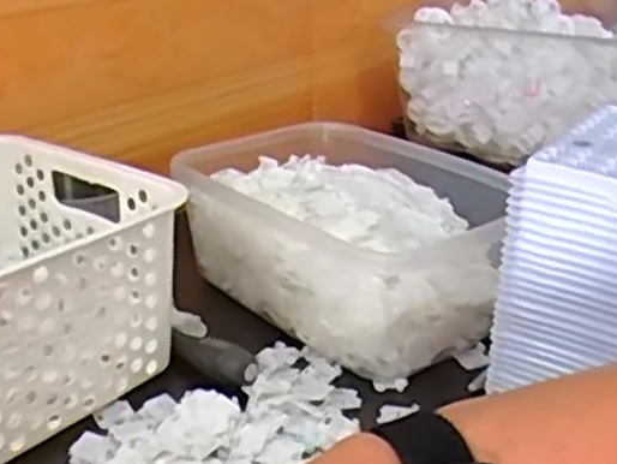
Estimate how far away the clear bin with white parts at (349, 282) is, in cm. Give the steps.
Edge pixels: (171, 176), (507, 176)
Physical span ≈ 23.6 cm
Span in pixels = 507 − 171 = 336 px
Focal length ≈ 860 px
Distance from the camera = focal length × physical span ÷ span in pixels = 860 × 23.6 ÷ 336 = 60.4 cm
